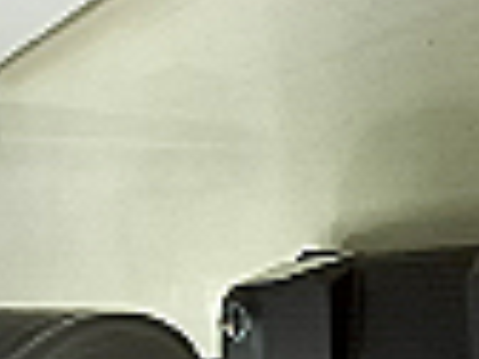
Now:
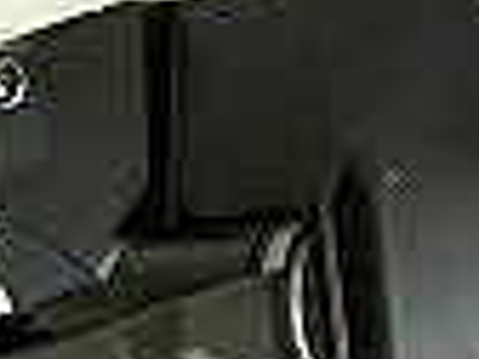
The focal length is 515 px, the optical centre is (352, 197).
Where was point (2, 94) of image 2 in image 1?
[233, 331]
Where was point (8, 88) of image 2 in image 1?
[237, 327]
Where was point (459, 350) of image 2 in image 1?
out of view
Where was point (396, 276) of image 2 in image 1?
out of view
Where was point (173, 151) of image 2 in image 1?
out of view
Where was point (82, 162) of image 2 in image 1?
out of view
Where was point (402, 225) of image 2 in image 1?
out of view
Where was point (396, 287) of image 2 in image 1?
out of view
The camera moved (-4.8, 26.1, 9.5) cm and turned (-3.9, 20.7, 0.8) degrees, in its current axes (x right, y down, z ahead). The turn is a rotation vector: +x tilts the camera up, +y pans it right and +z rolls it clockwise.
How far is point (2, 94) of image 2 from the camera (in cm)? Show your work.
Same point in image 1: (233, 331)
Lens distortion: small
Without the rotation = (233, 331) rotated by (3.9, -20.7, -0.8) degrees = (15, 316)
Parallax in y = 316 - 94 = 222 px
Pixels from centre = 316 - 197 = 119 px
Depth = (focal length * move down - pixels from centre * move ahead) / parallax = (515 * 26.1 - 119 * 9.5) / 222 = (13441.5 - 1130.5) / 222 = 12311 / 222 = 55.5 cm
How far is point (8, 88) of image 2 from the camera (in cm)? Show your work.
Same point in image 1: (237, 327)
Lens distortion: small
Without the rotation = (237, 327) rotated by (3.9, -20.7, -0.8) degrees = (20, 311)
Parallax in y = 311 - 88 = 223 px
Pixels from centre = 311 - 197 = 114 px
Depth = (focal length * move down - pixels from centre * move ahead) / parallax = (515 * 26.1 - 114 * 9.5) / 223 = (13441.5 - 1083) / 223 = 12358.5 / 223 = 55.4 cm
